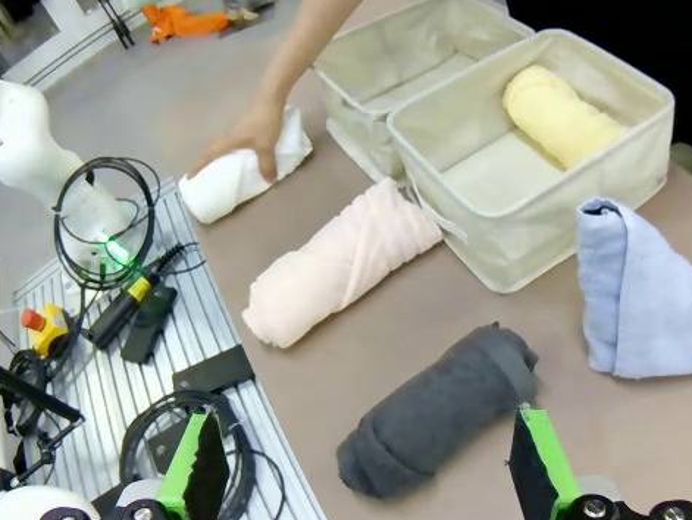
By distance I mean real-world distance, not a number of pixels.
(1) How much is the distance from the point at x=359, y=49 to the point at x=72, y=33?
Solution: Straight line: 390 cm.
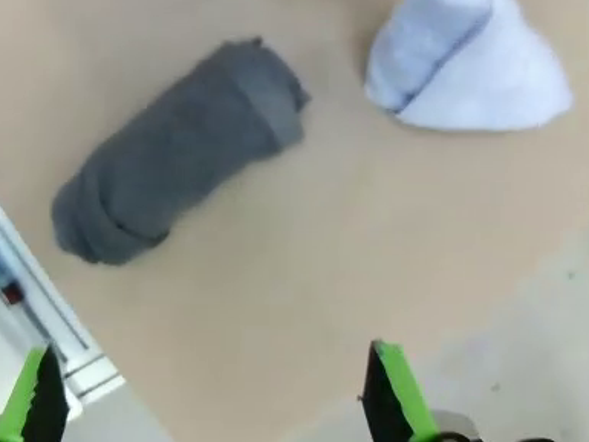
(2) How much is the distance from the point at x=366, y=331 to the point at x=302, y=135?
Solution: Straight line: 20 cm.
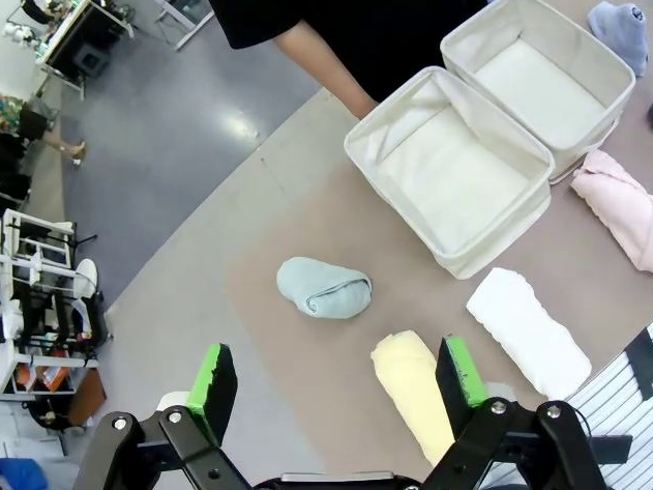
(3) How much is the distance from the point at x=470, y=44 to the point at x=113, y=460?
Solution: Straight line: 71 cm.
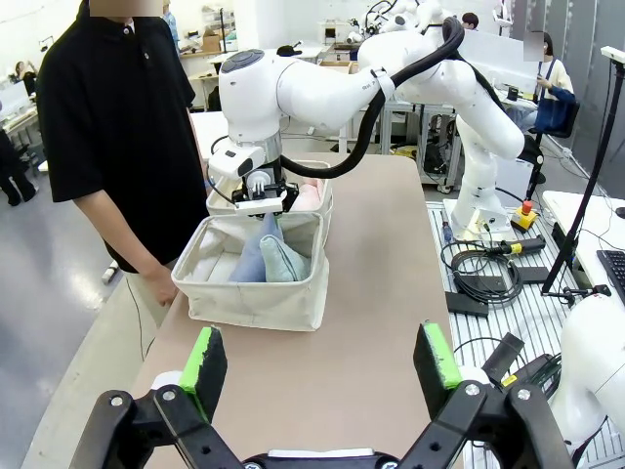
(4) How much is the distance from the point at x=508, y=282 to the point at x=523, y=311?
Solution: Straight line: 11 cm.
